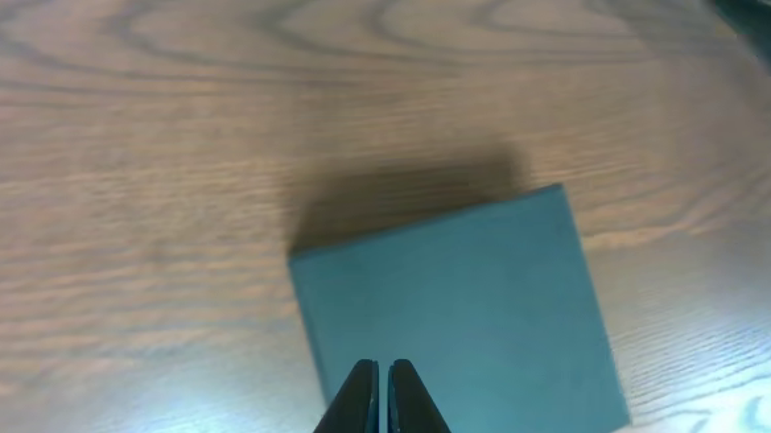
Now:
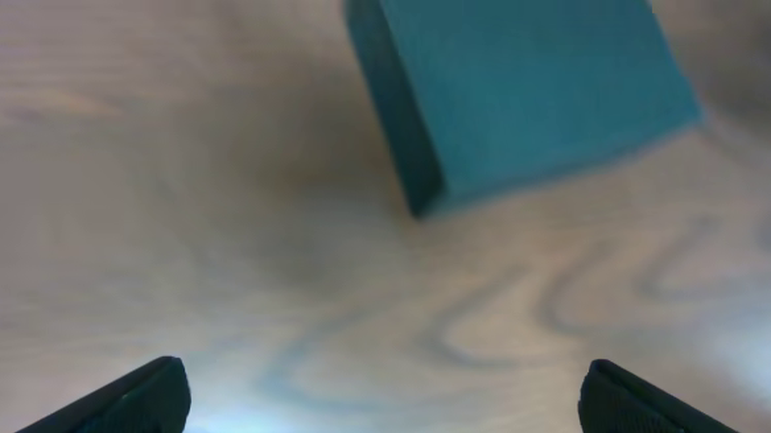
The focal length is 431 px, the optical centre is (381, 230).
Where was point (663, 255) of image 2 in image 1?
out of view
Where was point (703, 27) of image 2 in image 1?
[656, 233]
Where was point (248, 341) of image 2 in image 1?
out of view
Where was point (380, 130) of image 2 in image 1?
[320, 385]
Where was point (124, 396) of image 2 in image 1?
on the gripper
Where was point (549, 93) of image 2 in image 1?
[485, 422]
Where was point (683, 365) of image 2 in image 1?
out of view
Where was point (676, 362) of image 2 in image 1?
out of view
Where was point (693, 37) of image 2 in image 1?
[646, 246]
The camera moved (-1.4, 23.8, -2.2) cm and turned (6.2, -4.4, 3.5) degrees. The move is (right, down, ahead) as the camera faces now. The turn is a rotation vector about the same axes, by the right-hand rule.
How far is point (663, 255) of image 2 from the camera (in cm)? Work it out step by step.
Match in image 1: out of view, so can't triangulate
Estimated depth: about 36.1 cm
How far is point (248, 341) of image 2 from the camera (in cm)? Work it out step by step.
Match in image 1: out of view, so can't triangulate
Estimated depth: about 29.0 cm
